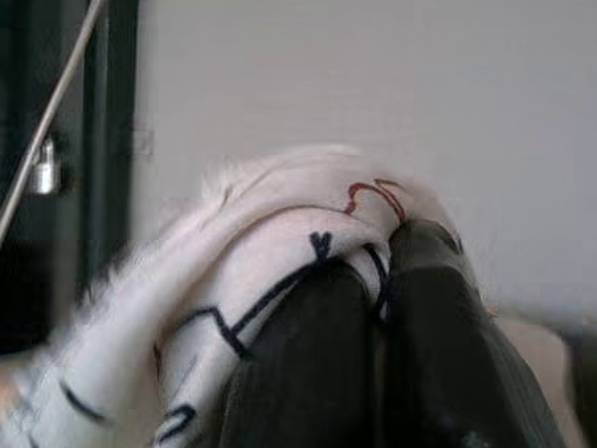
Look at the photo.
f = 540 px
Find the distance between the white patterned garment @ (209, 300) and the camera. Measure in centimetres. About 7.1 cm.
Tell me the distance from the viewpoint to pixel (456, 249). Measure in centimetres. About 8.2 cm.
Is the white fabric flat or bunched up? Bunched up
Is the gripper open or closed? The gripper looks closed, with its two dark jaws close together.
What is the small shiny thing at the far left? A metal, padlock-like object
